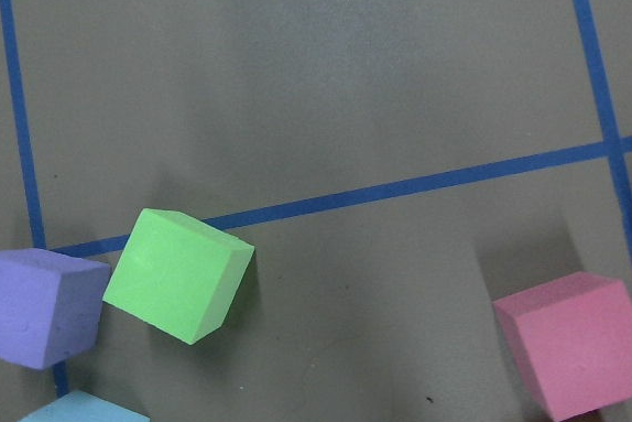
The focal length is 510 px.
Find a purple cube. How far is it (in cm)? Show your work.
Position in the image: (34, 309)
Opposite edges: (20, 364), (45, 250)
Apparent span = √((45 − 20)² + (364 − 250)²) = 117 px
Actual span ≈ 7.7 cm
Distance = focal length × actual span ÷ apparent span = 510 × 7.7 ÷ 117 = 33.6 cm
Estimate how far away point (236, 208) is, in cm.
35.4
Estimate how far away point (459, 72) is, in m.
0.34
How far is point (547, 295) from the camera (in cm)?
29.3
